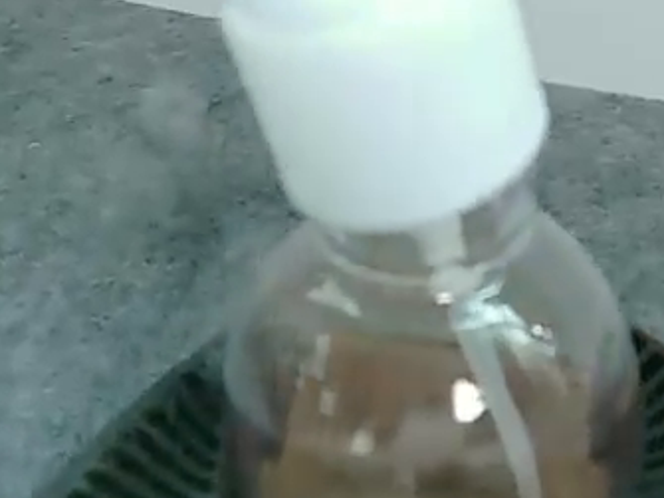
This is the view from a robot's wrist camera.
Q1. Depth-wise, how much farther is the point at <635, 165> than the point at <383, 421>?
Options: 2.0 centimeters | 3.8 centimeters | 7.2 centimeters | 13.6 centimeters
A1. 13.6 centimeters

Q2. Depth-wise, how much farther is the point at <38, 221> than the point at <365, 433>?
Options: 21.5 centimeters | 14.4 centimeters
A2. 14.4 centimeters

Q3. Camera-to-point at <550, 181> range?
Options: 22.4 centimeters | 10.3 centimeters | 48.6 centimeters | 4.8 centimeters
A3. 22.4 centimeters

Q4. I'm checking: the point at <135, 153> further than 60 centimeters from the camera?
Options: Yes | No
A4. No

Q5. How much is the distance from the point at <38, 221> to the point at <383, 421>?
Options: 16.6 centimeters | 33.7 centimeters
A5. 16.6 centimeters

Q6. Quick one: depth of the point at <643, 459>?
Options: 4.7 centimeters | 9.3 centimeters | 18.5 centimeters | 2.4 centimeters
A6. 9.3 centimeters

